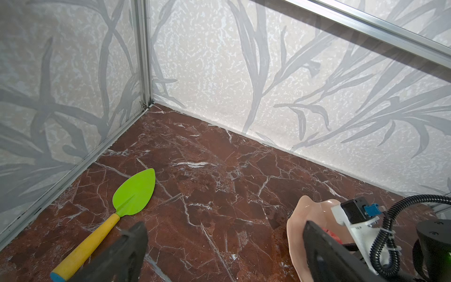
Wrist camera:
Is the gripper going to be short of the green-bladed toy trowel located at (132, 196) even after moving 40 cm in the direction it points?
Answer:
no
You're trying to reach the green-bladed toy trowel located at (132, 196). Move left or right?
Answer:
left
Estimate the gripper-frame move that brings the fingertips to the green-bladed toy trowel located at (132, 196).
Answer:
19.6 cm to the left, then 16.6 cm down, then 19.6 cm forward
